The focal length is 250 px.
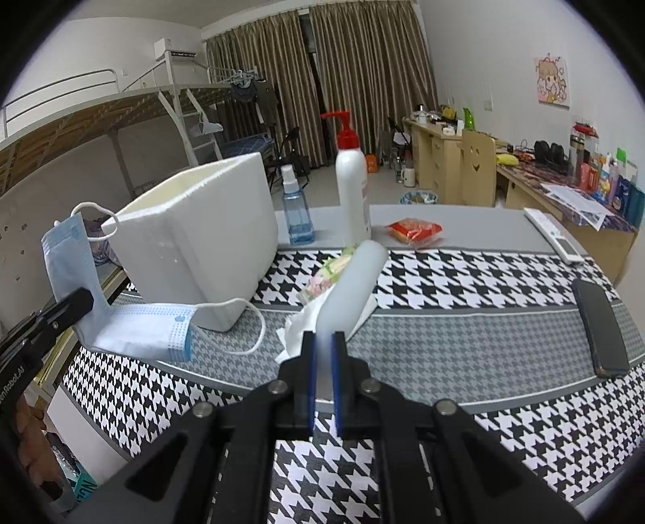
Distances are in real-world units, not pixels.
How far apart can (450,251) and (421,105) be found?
3.415m

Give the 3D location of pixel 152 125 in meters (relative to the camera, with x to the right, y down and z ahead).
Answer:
(-2.057, -1.788, 2.033)

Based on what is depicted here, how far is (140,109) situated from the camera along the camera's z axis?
1.388m

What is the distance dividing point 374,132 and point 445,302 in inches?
144.37

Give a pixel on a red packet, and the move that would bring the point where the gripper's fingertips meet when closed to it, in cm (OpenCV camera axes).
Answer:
[415, 232], offset (13.6, -9.9, 21.5)

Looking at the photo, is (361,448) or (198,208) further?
(198,208)

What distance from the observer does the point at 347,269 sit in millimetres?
165

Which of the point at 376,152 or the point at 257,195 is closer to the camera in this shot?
the point at 257,195

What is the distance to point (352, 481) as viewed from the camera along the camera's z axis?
13.5 cm

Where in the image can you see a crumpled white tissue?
(298, 331)

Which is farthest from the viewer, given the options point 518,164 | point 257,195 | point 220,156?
point 220,156

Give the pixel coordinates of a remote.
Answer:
(552, 234)

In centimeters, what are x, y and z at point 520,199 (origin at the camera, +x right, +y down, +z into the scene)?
(69.0, -26.3, 63.0)

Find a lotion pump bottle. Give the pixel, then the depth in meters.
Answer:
(353, 190), 0.304 meters

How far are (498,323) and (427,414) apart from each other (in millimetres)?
222

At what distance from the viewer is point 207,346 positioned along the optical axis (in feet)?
0.852

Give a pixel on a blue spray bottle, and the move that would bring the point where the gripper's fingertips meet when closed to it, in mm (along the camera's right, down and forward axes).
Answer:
[296,214], offset (-42, -130, 248)

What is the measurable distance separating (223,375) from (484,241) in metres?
0.416

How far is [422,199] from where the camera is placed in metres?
1.616

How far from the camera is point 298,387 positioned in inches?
3.13

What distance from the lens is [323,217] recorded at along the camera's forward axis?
0.474 m

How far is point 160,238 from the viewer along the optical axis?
0.193m

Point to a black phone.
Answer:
(601, 327)
